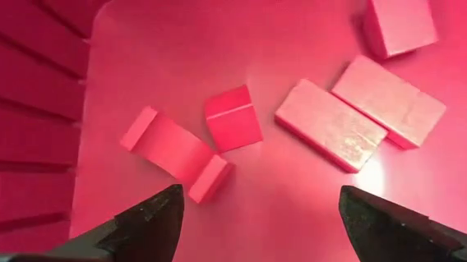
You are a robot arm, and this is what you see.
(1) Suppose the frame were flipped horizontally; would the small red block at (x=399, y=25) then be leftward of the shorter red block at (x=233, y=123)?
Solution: yes
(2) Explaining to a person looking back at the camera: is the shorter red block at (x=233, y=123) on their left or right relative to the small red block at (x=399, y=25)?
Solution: right
